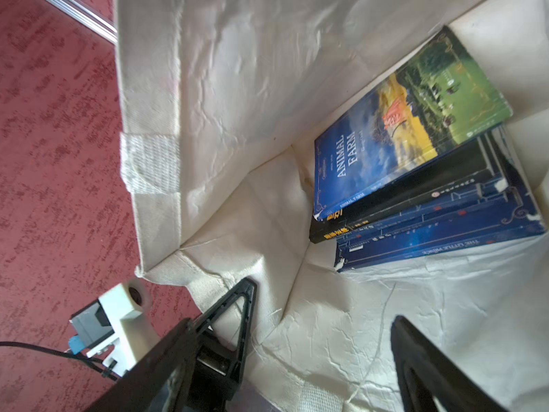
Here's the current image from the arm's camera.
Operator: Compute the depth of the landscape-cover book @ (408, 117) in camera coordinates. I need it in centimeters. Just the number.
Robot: 22.9
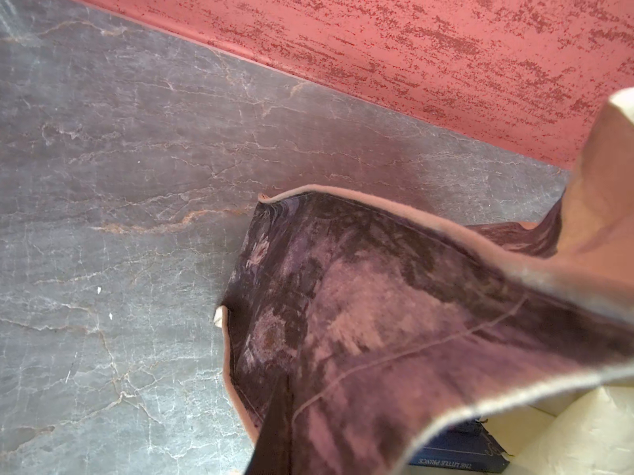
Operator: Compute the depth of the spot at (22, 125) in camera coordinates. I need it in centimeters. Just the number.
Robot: 27.9
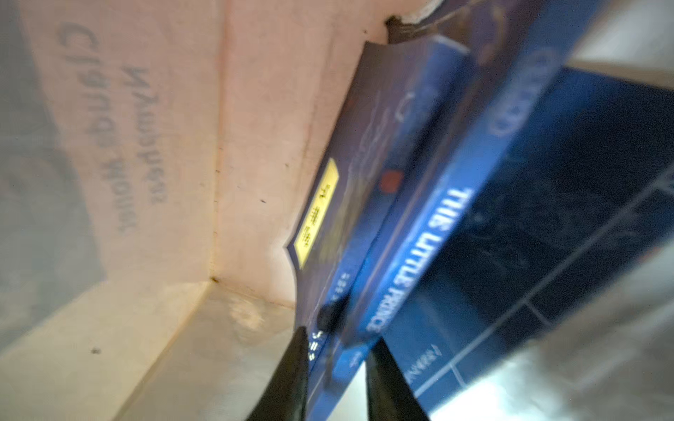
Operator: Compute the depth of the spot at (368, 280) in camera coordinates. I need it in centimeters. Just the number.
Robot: 7.4
